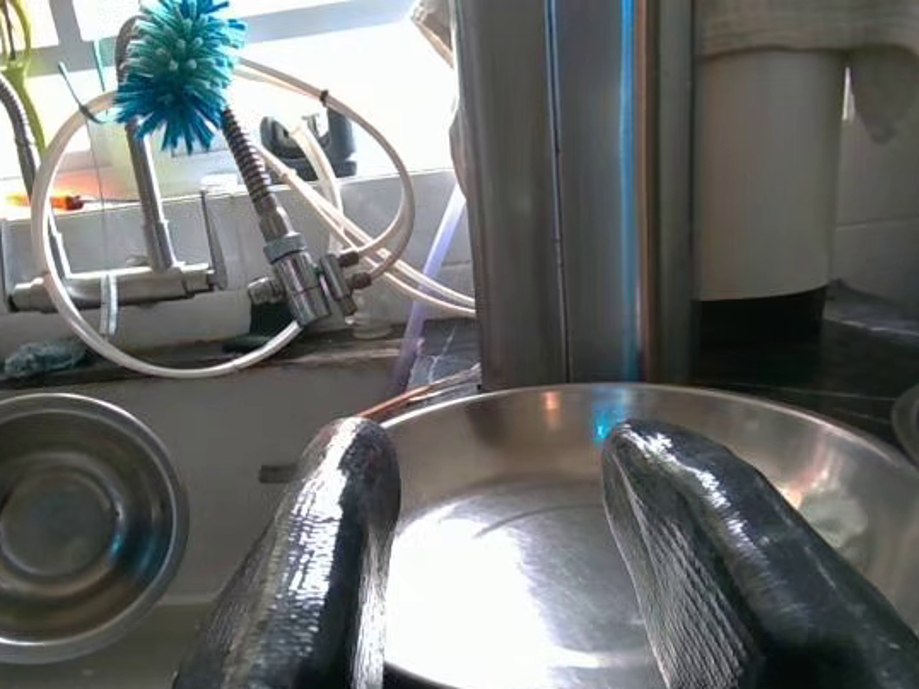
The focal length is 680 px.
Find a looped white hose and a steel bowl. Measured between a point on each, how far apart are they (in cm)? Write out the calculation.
Looped white hose: pixel (43, 183), depth ~ 54.3 cm
Steel bowl: pixel (52, 568), depth ~ 34.3 cm
Difference in the image plane ~ 28.7 cm
Depth difference = 54.3 - 34.3 = 20.0 cm
Total distance = sqrt(difference in the image plane**2 + depth difference**2) = sqrt(28.7**2 + 20.0**2) = 35.0 cm
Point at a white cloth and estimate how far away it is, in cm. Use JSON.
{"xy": [882, 35], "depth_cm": 36.1}
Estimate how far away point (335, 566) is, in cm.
6.3
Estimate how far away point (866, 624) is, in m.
0.056
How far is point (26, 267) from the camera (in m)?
0.597
